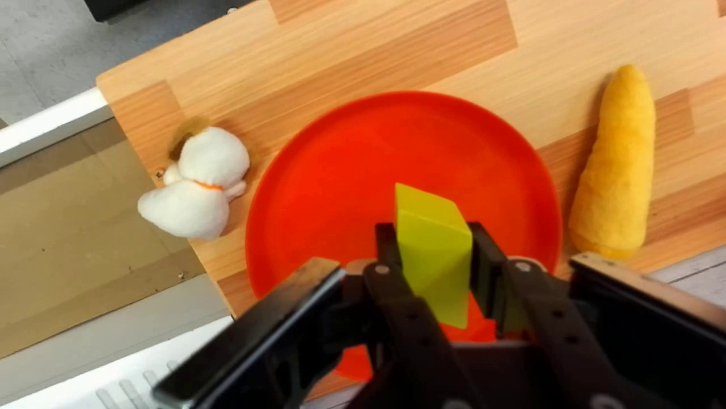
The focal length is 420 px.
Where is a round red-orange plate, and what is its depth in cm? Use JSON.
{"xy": [340, 170], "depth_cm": 24.7}
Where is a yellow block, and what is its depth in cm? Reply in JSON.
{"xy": [433, 255], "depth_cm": 15.2}
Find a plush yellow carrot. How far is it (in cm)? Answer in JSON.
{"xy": [615, 165], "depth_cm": 22.7}
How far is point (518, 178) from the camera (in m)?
0.243
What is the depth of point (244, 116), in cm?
23.7
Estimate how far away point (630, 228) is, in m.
0.228
